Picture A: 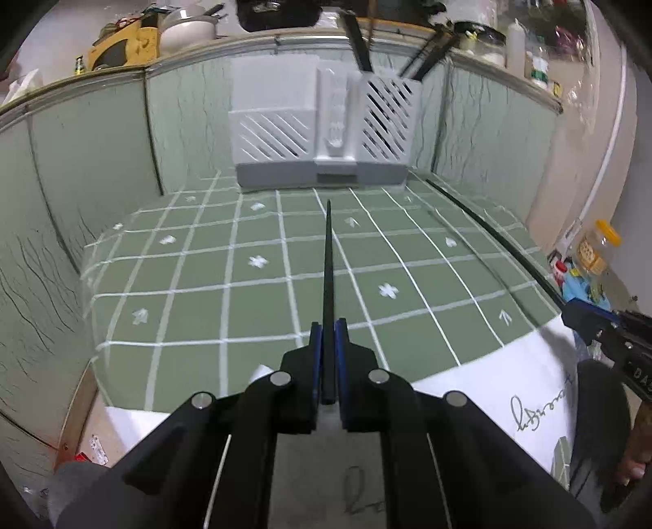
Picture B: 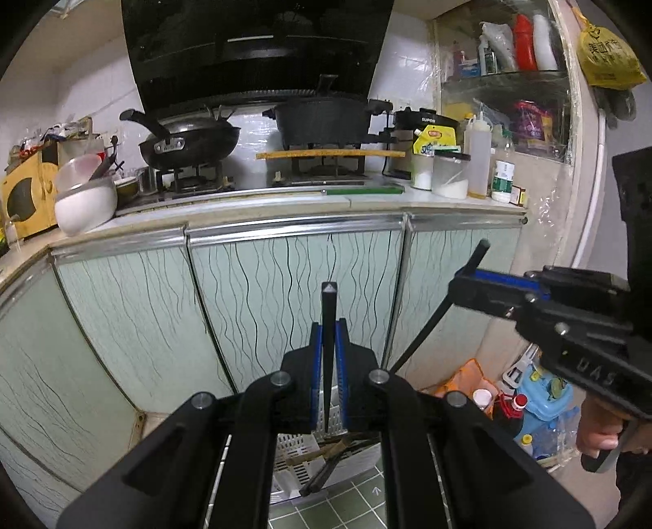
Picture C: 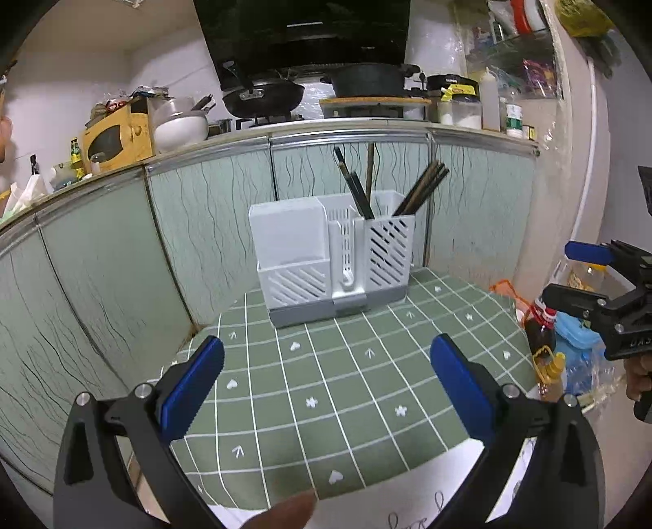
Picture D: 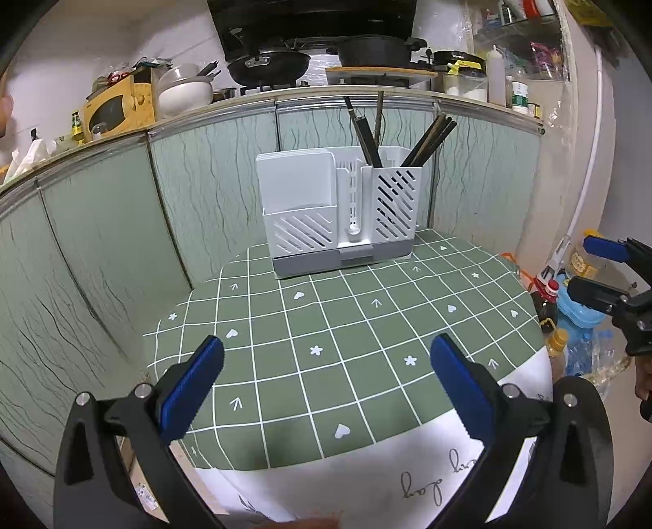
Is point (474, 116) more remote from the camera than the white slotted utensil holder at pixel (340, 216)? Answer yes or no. yes
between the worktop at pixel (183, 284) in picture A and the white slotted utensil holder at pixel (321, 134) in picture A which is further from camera the white slotted utensil holder
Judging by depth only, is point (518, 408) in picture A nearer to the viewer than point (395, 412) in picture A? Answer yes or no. no
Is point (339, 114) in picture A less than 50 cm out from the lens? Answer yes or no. yes
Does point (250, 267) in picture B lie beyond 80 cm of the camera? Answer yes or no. no
